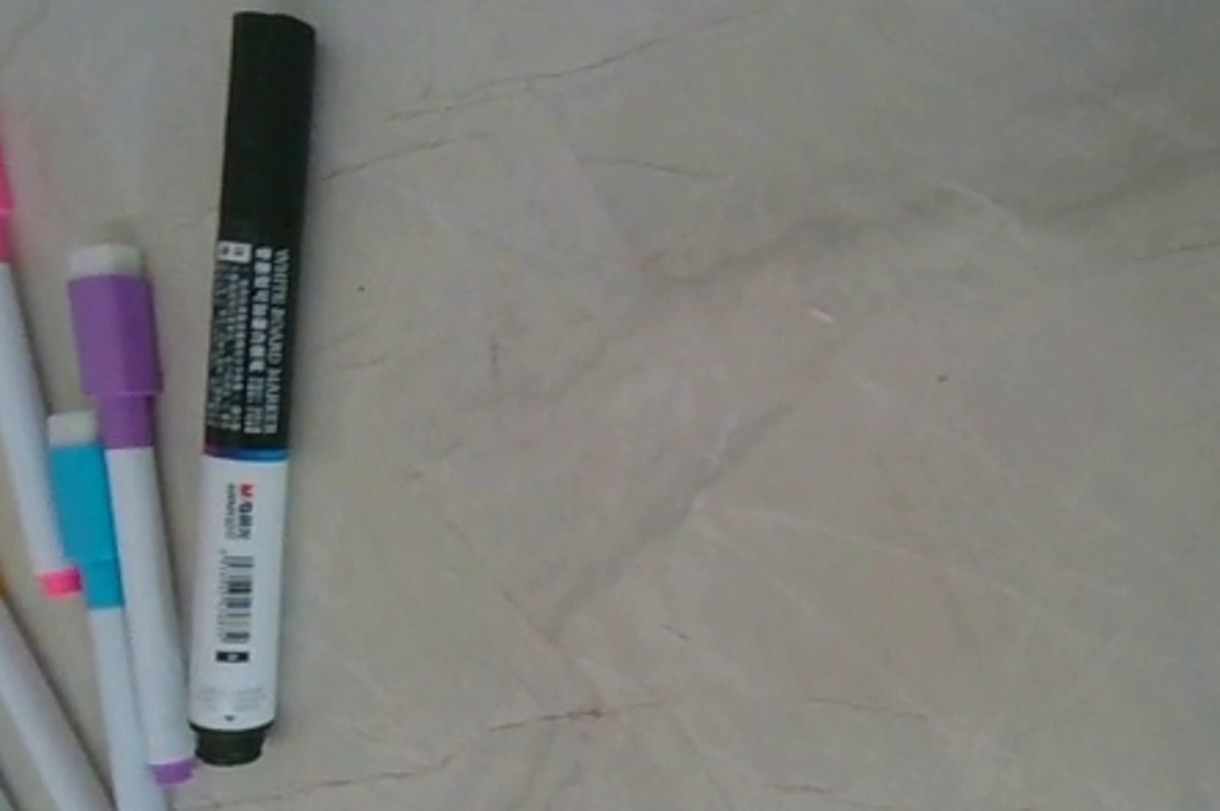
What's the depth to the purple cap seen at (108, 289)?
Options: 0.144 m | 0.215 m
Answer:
0.215 m
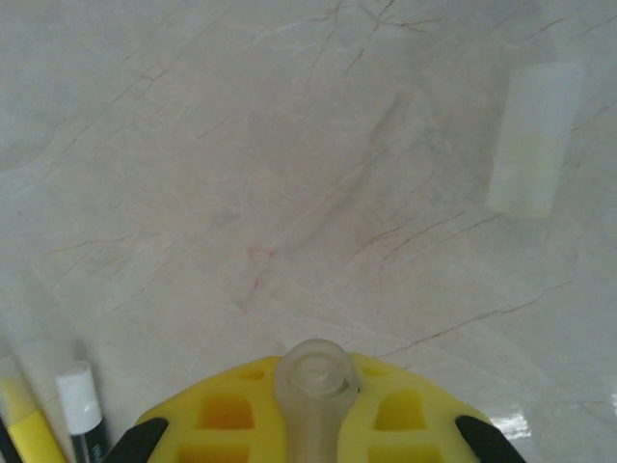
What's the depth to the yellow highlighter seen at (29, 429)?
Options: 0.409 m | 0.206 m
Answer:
0.206 m
